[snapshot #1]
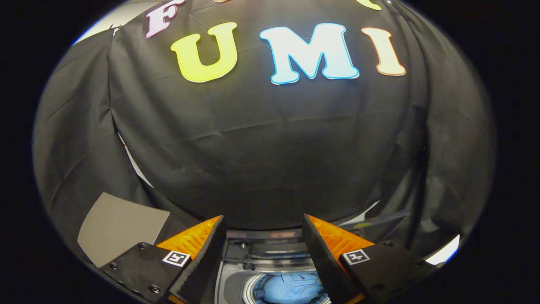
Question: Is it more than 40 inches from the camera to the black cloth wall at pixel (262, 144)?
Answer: nope

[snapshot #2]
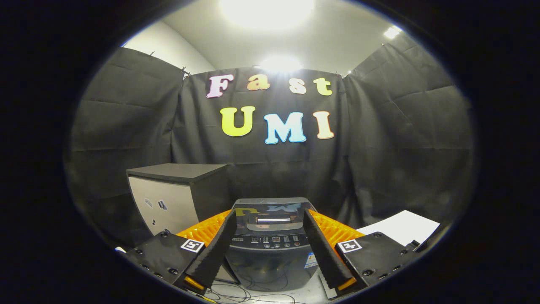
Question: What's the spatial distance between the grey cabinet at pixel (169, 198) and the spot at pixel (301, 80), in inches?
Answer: 59.3

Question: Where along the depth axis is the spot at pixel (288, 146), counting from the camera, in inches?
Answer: 46.0

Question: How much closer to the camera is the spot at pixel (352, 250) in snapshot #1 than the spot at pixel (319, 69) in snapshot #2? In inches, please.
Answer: 49.2

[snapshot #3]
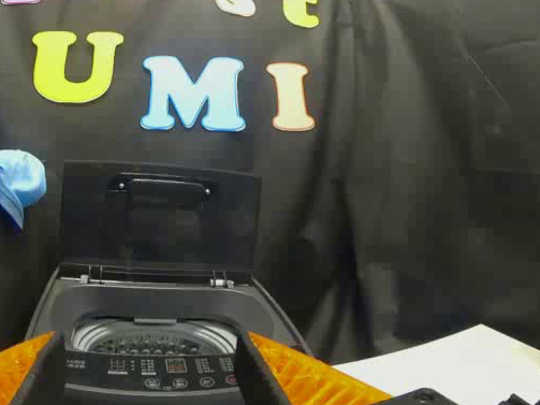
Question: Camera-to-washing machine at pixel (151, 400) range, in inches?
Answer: 10.3

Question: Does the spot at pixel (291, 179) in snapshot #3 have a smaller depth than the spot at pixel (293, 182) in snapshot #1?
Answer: nope

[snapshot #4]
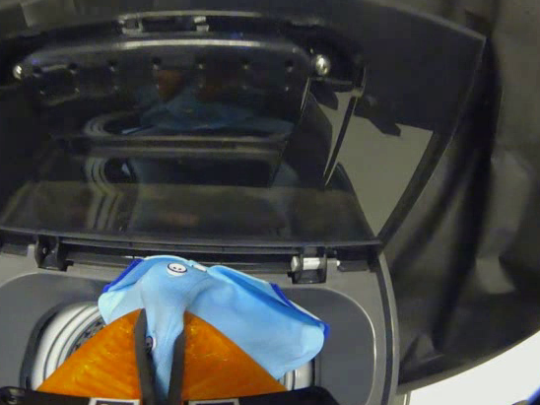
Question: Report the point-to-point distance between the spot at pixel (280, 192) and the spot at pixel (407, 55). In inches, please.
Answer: 5.0

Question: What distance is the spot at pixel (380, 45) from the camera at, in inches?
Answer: 5.5

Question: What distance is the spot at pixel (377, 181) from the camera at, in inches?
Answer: 8.7

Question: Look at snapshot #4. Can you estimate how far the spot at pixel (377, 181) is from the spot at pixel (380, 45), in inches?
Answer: 4.3

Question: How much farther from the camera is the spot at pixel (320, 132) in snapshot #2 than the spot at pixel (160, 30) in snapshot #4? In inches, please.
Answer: 41.8

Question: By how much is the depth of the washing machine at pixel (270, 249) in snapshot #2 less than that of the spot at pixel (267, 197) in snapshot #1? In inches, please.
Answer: 22.3

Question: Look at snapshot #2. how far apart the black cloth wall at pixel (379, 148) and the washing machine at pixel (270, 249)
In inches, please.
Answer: 38.6

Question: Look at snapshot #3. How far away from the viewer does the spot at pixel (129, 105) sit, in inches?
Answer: 41.4

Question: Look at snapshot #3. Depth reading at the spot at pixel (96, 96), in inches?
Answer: 39.6

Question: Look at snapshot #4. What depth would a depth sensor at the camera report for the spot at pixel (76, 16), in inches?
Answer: 4.1

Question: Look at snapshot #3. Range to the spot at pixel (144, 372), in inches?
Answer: 11.5

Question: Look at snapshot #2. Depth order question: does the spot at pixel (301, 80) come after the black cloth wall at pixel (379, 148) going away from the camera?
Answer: yep

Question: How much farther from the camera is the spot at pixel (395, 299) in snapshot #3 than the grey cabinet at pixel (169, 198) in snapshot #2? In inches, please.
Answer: 27.2

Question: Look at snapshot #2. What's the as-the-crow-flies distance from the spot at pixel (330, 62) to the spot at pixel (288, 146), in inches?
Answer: 58.7

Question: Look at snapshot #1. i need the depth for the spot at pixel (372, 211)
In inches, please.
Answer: 38.3

